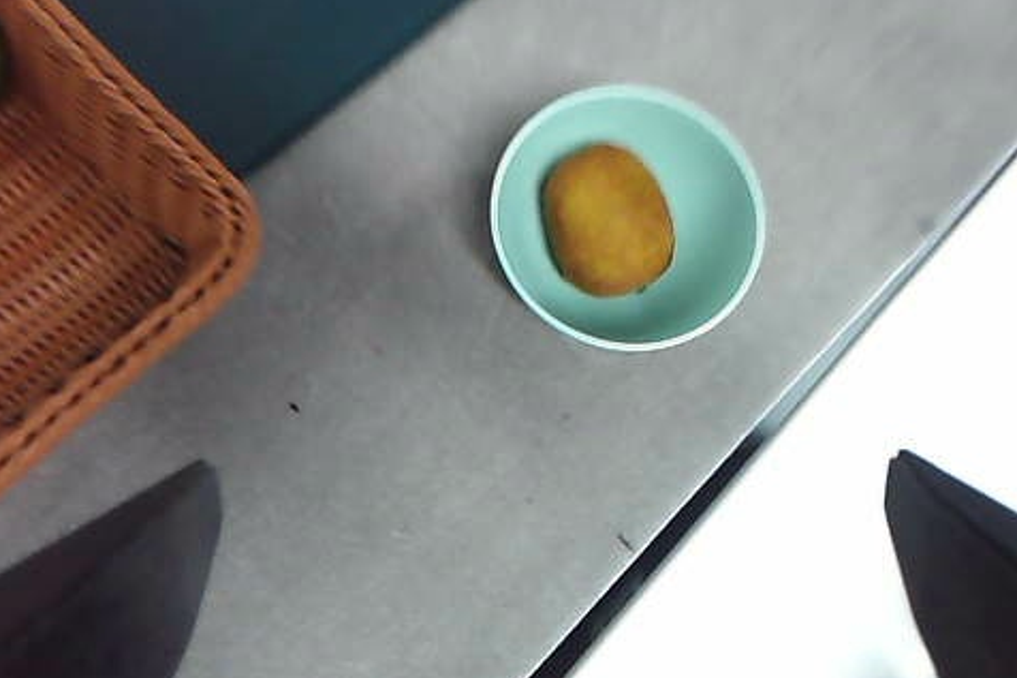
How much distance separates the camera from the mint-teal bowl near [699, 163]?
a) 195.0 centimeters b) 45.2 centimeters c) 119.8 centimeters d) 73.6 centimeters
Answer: b
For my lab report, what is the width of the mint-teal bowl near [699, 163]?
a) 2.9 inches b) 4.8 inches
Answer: b
